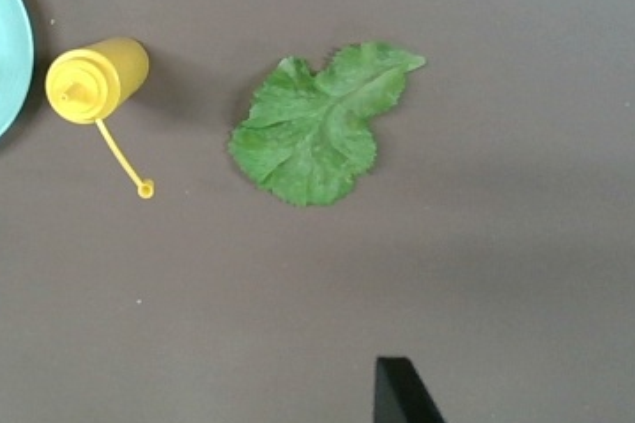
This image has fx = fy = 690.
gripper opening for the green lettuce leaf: 10 cm
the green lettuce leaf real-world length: 14 cm
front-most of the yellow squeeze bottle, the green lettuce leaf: The yellow squeeze bottle
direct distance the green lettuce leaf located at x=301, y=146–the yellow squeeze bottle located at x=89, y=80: 21 cm
